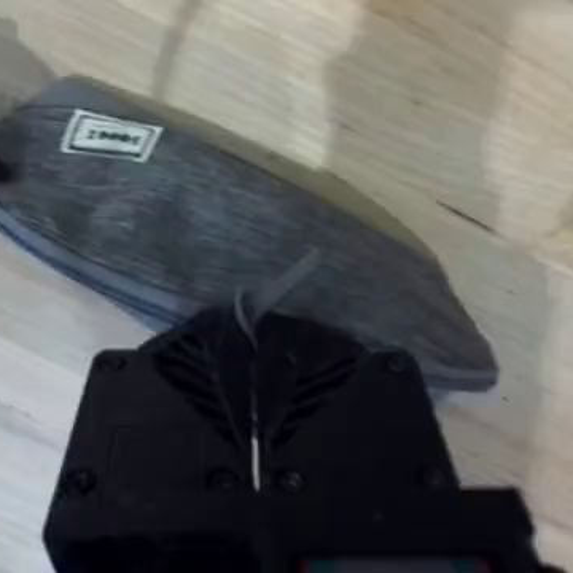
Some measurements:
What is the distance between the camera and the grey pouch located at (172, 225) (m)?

Approximately 0.225 m

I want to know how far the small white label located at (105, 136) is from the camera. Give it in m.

Approximately 0.234 m

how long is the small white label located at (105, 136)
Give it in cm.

Approximately 3.5 cm

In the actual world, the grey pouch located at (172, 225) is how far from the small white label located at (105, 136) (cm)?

Approximately 4.7 cm

